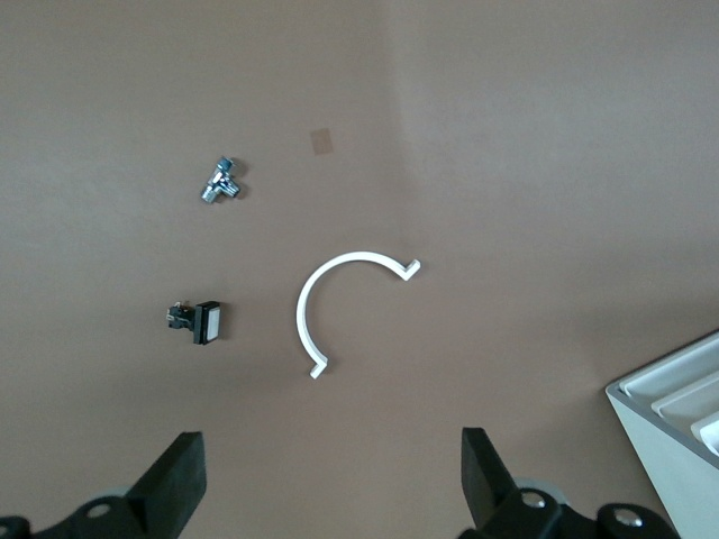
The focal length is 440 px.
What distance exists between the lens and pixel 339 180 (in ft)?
1.770

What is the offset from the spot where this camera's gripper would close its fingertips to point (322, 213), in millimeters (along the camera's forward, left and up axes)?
(381, 40, 138)

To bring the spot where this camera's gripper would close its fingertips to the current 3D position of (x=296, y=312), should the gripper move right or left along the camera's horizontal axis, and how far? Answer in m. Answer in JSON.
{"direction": "left", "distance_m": 0.076}

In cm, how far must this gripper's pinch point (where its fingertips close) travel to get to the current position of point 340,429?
44.3

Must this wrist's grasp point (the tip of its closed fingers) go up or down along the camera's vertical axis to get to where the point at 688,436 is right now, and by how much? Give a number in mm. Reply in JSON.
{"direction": "down", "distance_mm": 102}

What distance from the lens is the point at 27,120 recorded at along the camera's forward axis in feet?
1.738

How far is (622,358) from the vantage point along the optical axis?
1.874 feet

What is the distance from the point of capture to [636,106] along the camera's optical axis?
528 millimetres

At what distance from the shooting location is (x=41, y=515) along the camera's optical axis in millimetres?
597

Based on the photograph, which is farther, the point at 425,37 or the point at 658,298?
the point at 658,298

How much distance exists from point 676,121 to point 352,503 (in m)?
0.647

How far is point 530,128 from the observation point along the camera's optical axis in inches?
20.93

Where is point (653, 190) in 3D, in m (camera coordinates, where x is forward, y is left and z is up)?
(0.542, -0.365, 0.106)

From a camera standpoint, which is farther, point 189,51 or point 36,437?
point 36,437

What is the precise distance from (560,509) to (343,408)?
0.498 metres

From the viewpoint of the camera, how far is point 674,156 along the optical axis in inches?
21.11

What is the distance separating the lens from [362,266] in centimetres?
55.4

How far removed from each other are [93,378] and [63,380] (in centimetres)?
4.1

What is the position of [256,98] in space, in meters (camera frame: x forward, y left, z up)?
(0.526, 0.129, 0.214)

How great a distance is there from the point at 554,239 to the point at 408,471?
1.191 feet

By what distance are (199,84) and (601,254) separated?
544 millimetres

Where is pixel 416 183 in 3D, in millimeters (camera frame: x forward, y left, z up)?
(540, -66, 113)

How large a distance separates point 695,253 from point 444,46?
41.2 cm

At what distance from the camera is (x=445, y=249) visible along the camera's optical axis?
21.71 inches
